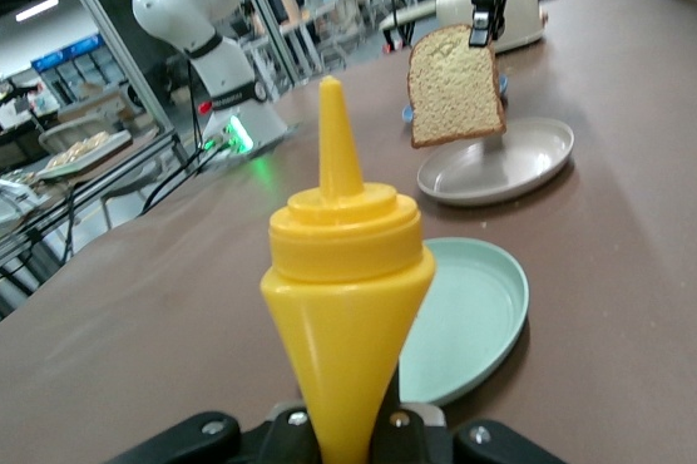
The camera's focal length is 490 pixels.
Q1. quick one: does the mint-green plate at (471,315) move right or left to get to the yellow squeeze bottle?
A1. Left

Q2. To get to the yellow squeeze bottle in this view, which way must the slice slide, left or right?
A2. Left

Q3. Given a 50 millimeters finger opening, is the slice too wide? Write 1 for yes and 0 for no.
A3. 1

